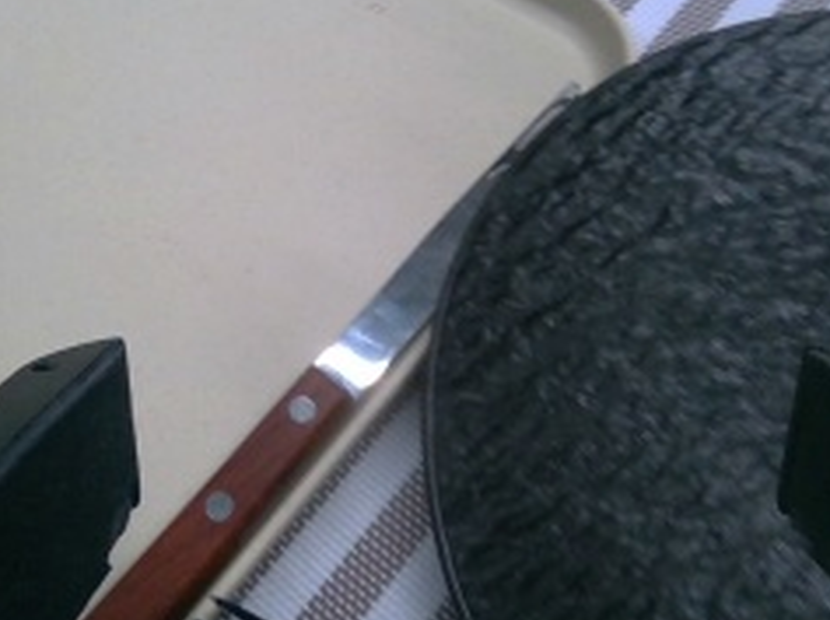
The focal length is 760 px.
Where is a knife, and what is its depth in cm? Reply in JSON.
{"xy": [138, 614], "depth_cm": 15.4}
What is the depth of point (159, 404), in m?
0.18
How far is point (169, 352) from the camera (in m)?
0.19
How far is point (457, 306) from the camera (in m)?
0.17
